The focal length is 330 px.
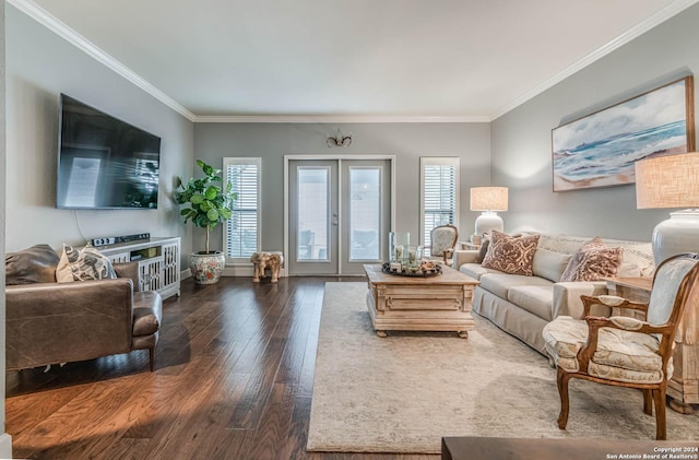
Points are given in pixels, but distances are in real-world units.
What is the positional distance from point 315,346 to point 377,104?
365 centimetres

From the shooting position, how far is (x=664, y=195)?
6.44 ft

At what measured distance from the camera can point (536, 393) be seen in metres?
2.01

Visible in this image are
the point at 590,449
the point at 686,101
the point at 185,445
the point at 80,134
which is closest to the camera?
the point at 590,449

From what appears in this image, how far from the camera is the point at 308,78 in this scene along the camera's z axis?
156 inches

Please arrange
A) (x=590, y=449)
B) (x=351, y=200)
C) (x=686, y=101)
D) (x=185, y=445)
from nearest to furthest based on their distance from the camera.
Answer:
1. (x=590, y=449)
2. (x=185, y=445)
3. (x=686, y=101)
4. (x=351, y=200)

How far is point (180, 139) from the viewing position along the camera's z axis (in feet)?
16.9

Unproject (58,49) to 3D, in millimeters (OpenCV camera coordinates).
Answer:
(-2574, -1594, 2916)

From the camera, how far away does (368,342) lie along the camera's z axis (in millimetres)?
2805

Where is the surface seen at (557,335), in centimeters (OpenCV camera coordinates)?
(112, 57, 178)

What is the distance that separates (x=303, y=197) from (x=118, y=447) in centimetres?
448

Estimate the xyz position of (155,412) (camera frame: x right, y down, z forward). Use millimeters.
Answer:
(-1083, 1019, 1842)

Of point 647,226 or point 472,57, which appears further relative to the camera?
point 472,57

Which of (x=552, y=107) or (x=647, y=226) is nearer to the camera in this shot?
(x=647, y=226)

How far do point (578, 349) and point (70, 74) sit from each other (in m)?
4.48

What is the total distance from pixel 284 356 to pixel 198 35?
9.65ft

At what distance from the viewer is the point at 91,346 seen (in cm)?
211

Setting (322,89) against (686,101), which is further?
(322,89)

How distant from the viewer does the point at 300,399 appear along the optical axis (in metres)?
1.97

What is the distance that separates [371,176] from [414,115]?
1.22 metres

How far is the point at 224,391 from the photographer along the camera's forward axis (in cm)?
205

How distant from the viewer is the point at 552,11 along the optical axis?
264 centimetres

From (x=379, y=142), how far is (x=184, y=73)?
3031 millimetres
